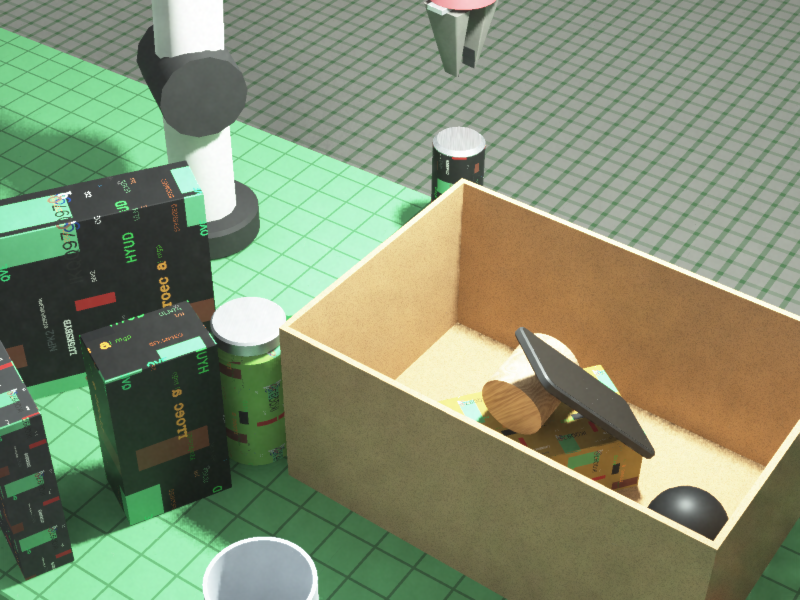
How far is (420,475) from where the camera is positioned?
1050mm

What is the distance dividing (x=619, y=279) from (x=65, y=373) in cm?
51.2

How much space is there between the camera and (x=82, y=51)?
10.302 ft

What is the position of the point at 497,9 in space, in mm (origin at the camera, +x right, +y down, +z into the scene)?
(242, -721, 3318)

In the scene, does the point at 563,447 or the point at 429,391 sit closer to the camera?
the point at 563,447

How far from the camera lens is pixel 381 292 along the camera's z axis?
46.02 inches

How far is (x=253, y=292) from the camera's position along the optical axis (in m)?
1.362

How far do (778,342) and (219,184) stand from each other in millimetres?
589

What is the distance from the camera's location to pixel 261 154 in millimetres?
1557

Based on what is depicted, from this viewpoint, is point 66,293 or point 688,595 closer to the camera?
point 688,595

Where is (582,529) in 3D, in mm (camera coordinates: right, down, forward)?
(132, 165, 964)

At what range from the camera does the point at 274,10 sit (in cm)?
330.5

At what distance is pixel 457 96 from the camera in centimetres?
299.7

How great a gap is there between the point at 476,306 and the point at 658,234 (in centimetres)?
138.5

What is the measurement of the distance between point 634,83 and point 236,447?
2.098 meters

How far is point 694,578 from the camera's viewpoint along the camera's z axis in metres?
0.919

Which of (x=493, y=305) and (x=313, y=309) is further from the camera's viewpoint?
(x=493, y=305)
